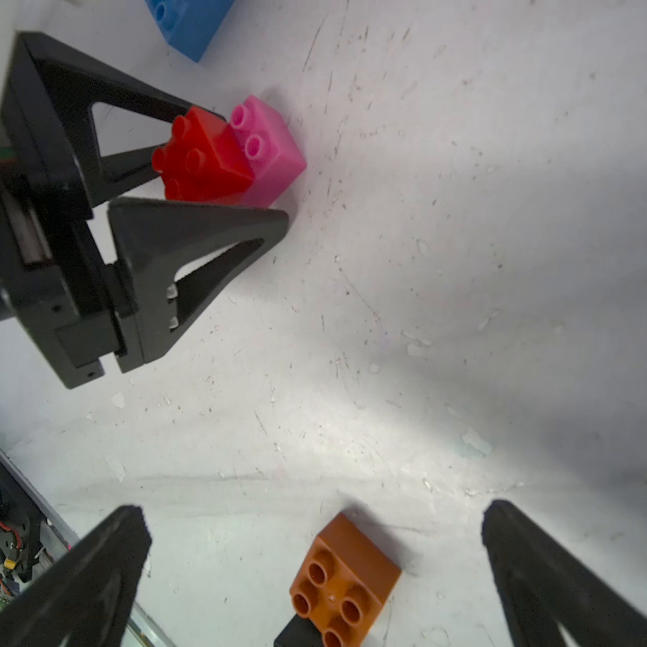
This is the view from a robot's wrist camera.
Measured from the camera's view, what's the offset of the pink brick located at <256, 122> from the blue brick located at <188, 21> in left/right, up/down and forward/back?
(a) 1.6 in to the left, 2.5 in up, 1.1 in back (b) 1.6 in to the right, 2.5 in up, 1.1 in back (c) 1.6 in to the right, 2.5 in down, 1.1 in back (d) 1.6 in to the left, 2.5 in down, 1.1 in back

c

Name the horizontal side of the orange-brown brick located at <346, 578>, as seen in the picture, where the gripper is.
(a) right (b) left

b

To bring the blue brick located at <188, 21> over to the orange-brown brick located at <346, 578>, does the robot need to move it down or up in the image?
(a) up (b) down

b

